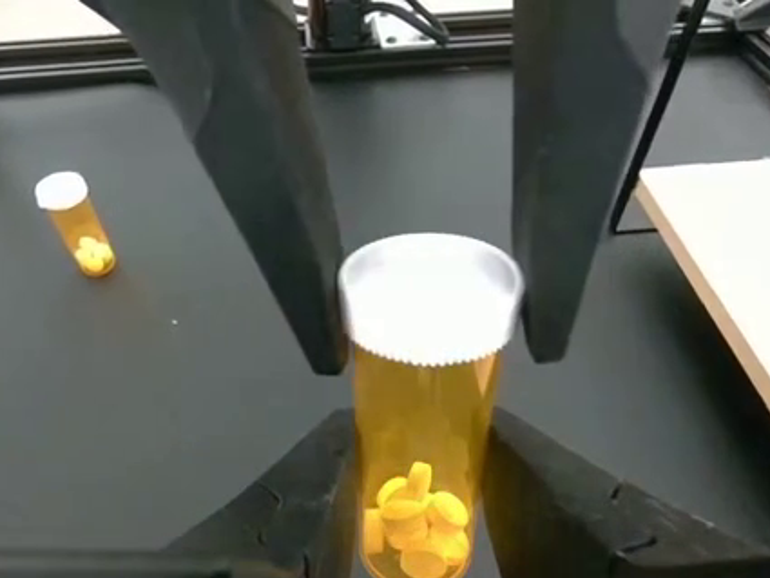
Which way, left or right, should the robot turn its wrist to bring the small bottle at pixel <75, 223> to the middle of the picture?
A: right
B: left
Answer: B
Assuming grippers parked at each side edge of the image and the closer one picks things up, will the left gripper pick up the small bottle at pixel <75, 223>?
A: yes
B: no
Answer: A
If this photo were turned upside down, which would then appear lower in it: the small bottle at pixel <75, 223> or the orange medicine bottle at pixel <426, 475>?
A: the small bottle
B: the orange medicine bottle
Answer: A
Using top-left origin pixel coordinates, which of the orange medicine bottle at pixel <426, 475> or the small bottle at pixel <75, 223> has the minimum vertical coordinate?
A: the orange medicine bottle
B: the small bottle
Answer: B
